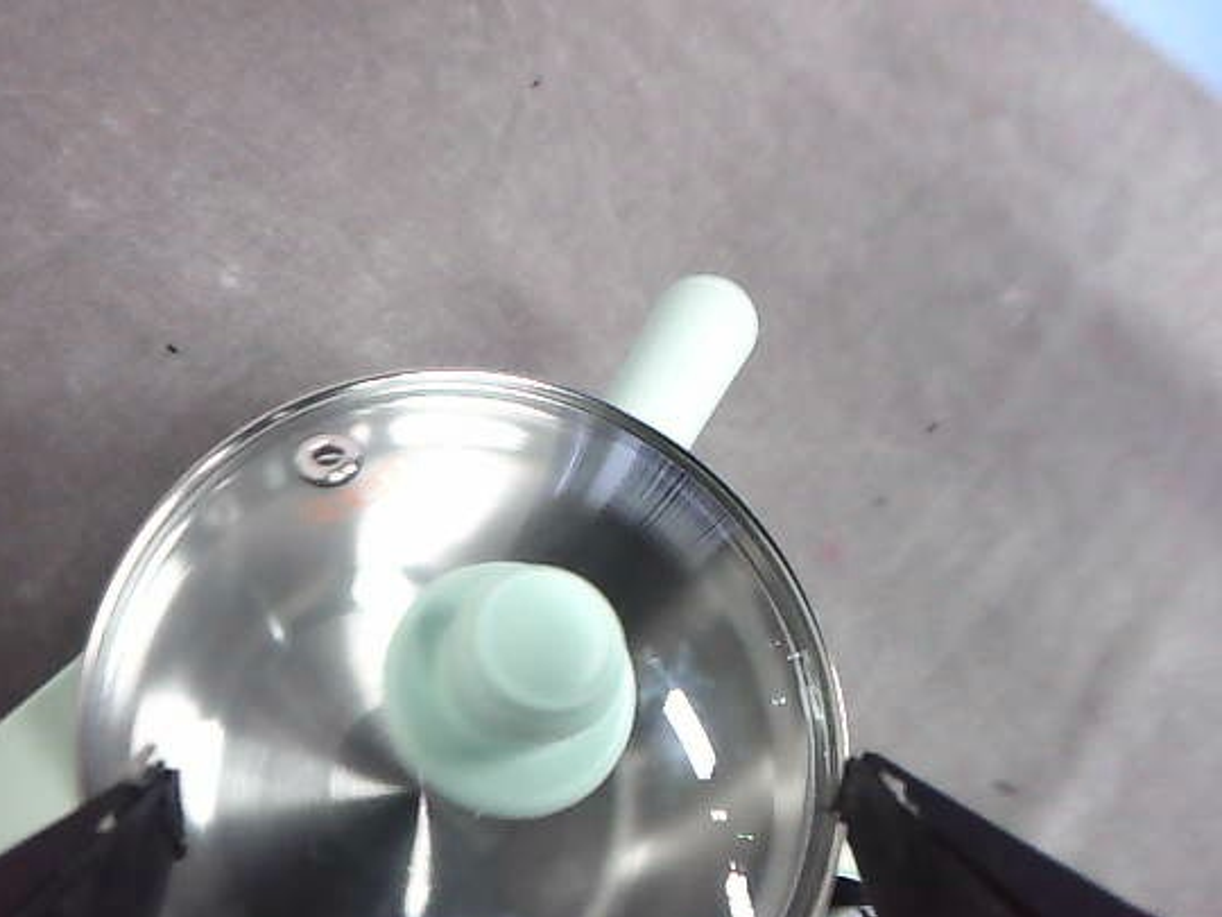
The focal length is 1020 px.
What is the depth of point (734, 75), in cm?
52.9
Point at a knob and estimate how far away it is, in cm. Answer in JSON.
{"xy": [510, 687], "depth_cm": 17.1}
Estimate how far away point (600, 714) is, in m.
0.178
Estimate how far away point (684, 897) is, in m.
0.220
